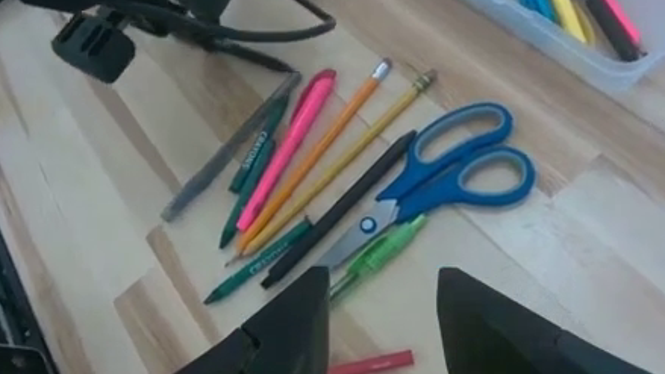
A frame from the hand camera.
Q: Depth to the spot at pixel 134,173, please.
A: It's roughly 39.2 centimeters from the lens.
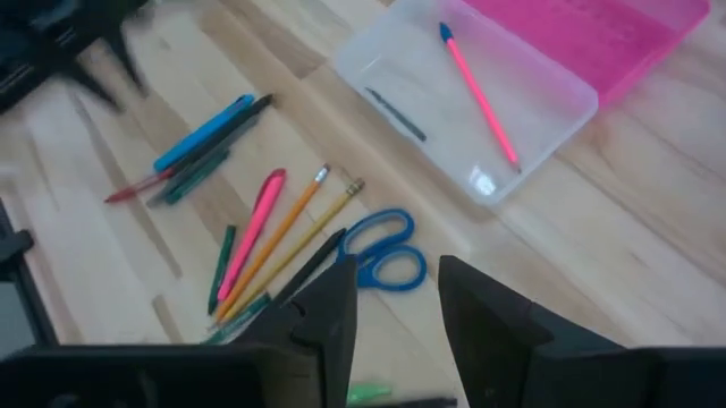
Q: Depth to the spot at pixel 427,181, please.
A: It's roughly 34.4 centimeters from the lens.
